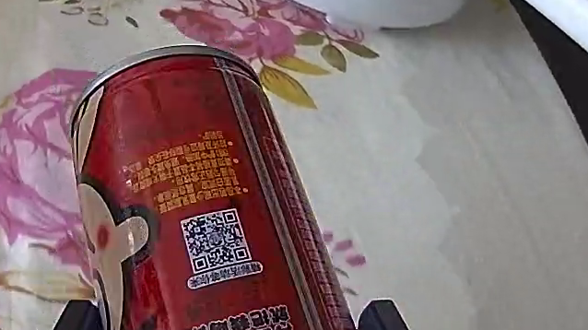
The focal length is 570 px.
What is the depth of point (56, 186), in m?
0.285
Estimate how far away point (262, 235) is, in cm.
10.2
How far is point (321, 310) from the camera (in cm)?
9.9
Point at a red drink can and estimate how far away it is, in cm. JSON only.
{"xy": [211, 247], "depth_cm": 9.9}
